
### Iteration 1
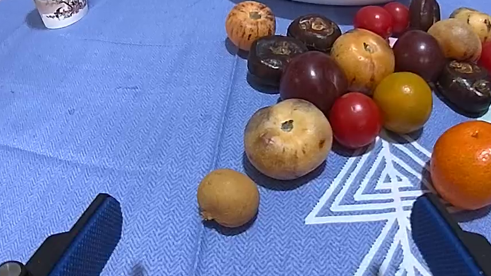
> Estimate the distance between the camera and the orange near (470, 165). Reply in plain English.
Approximately 14.5 cm.
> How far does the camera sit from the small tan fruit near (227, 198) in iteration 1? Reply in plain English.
The depth is 15.2 cm.

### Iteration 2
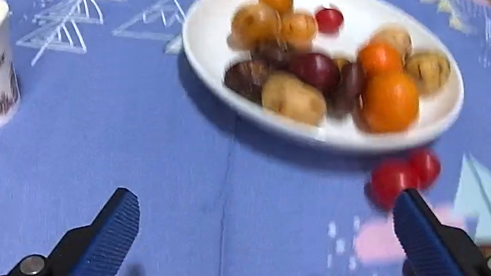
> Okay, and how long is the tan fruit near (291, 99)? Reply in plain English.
around 4.5 cm
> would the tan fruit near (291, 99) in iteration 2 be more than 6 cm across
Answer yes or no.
no
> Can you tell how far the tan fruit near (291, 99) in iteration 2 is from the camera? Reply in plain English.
The depth is 22.3 cm.
